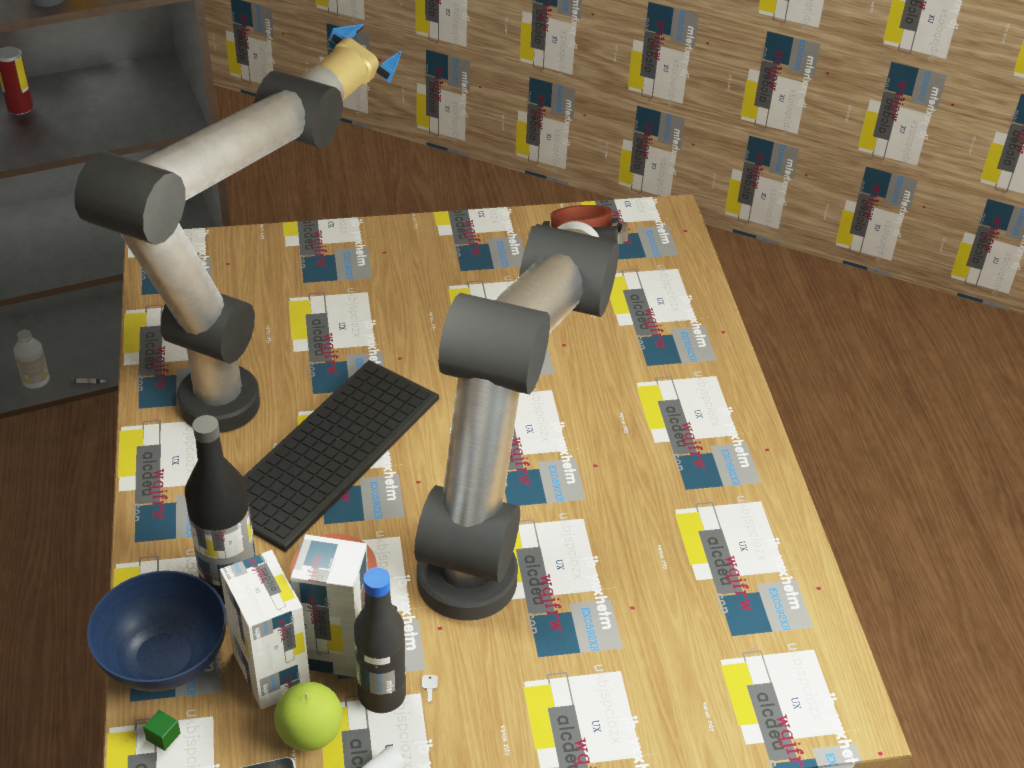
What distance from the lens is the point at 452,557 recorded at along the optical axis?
1.916m

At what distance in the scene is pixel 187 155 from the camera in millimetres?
1909

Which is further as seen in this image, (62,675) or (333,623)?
(62,675)

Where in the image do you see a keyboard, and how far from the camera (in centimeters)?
(331, 451), 216.2 centimeters

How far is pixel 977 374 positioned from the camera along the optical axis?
361.6 centimetres

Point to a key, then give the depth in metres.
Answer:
(429,685), 1.901 metres

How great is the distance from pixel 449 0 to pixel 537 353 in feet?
7.367

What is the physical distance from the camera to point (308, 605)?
181.9cm

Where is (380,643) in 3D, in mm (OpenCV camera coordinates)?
(-154, 304, 1775)

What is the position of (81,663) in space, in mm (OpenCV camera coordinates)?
(-837, 543, 2946)

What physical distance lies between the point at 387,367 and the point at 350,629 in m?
0.573

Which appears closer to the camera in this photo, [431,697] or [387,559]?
[431,697]

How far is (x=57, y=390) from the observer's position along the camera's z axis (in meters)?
3.450

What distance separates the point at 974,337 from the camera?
12.170 ft

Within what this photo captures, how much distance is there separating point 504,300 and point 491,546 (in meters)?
0.309

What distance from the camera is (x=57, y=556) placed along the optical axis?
313.1 centimetres

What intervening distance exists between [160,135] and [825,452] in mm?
1603

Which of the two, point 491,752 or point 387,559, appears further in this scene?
point 387,559

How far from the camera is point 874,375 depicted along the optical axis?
11.814ft
